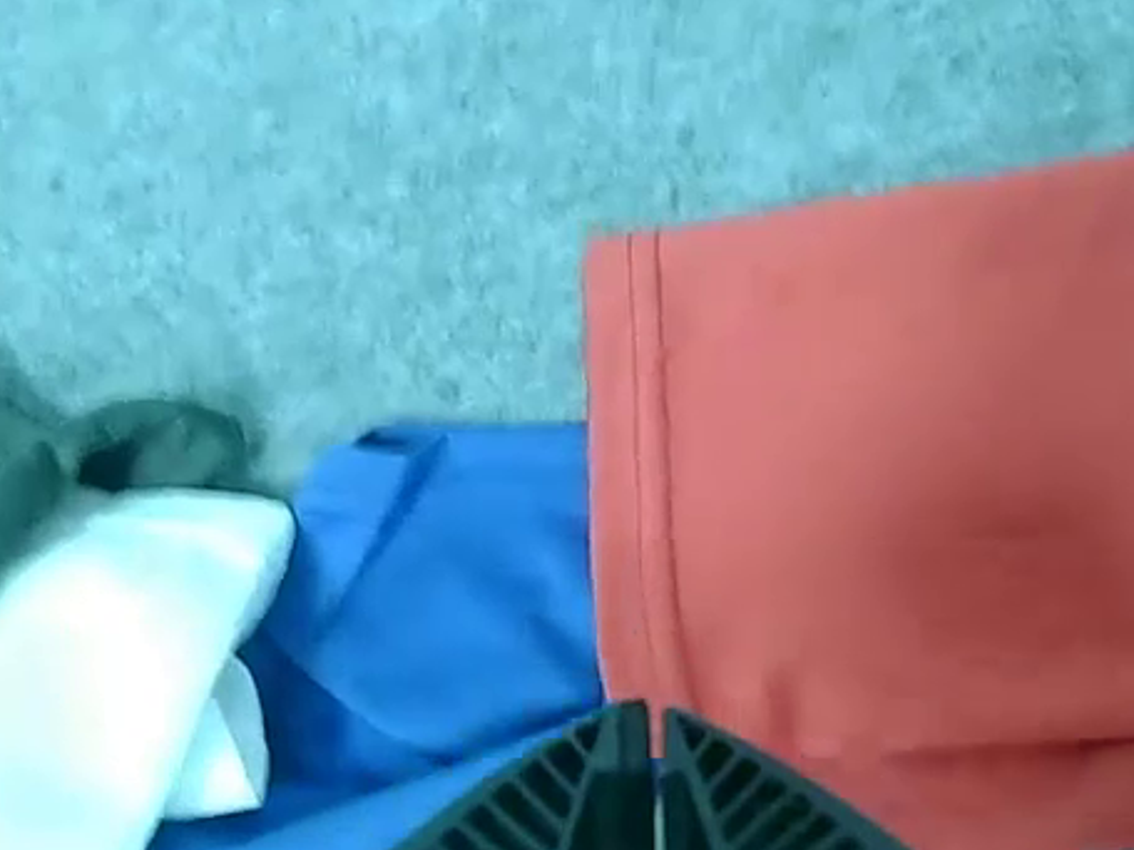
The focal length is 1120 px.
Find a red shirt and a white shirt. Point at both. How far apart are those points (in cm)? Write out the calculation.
Red shirt: at (1045, 466), depth ≈ 24.1 cm
White shirt: at (75, 692), depth ≈ 22.3 cm
Difference in the image plane ≈ 20.2 cm
Depth difference = 24.1 - 22.3 = 1.8 cm
Distance = √(difference in the image plane² + depth difference²) = √(20.2² + 1.8²) = 20.3 cm
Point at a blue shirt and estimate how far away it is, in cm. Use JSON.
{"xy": [426, 664], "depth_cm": 25.6}
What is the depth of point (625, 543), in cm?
24.7
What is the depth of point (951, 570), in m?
0.236
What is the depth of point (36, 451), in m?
0.247
